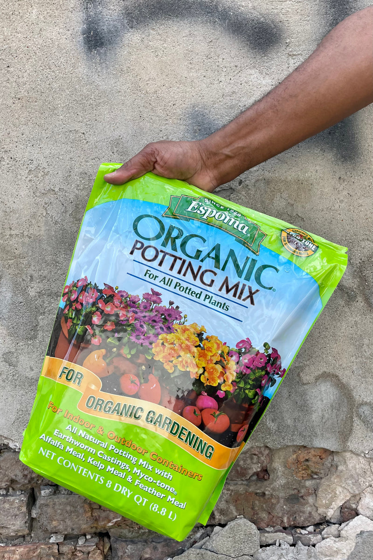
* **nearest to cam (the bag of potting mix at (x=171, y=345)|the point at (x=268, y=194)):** bag of potting mix at (x=171, y=345)
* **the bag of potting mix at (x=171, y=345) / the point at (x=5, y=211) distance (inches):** 13
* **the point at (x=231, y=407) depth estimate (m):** 0.55
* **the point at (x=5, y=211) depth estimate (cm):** 69
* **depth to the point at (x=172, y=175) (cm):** 60
